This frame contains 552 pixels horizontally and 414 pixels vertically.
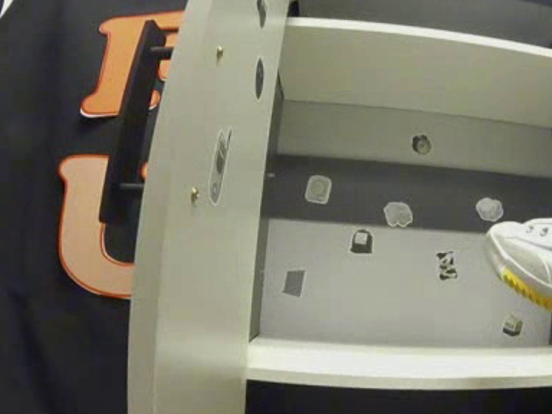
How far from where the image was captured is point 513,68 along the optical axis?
0.48 m

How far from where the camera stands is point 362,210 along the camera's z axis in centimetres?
61.6

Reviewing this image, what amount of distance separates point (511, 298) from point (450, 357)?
16.9cm

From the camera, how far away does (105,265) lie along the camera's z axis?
2.397ft

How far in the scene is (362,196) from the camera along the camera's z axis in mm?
618

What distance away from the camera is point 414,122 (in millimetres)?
623

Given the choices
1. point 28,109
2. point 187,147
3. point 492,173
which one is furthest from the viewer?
point 28,109

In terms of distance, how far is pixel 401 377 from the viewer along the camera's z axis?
0.38 metres

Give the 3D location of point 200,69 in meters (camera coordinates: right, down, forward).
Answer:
(-0.038, -0.077, 0.216)

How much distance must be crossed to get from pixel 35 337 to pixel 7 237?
215mm

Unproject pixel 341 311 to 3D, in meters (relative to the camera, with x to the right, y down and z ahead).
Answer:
(0.087, 0.161, 0.604)

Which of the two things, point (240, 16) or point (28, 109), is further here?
point (28, 109)

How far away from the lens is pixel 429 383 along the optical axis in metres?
0.38

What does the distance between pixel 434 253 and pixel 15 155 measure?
2.558 ft

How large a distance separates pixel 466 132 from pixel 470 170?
0.207 feet

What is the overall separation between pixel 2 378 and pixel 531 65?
100.6 centimetres

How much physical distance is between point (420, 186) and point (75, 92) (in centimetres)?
66.8

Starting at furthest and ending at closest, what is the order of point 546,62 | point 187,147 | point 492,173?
point 492,173, point 546,62, point 187,147

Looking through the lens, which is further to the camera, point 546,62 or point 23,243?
point 23,243

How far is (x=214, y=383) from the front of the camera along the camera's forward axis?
28.0cm

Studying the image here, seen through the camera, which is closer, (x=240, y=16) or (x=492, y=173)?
(x=240, y=16)

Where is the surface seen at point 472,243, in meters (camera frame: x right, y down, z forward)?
(0.273, 0.057, 0.597)

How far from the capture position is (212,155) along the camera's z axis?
0.25 m
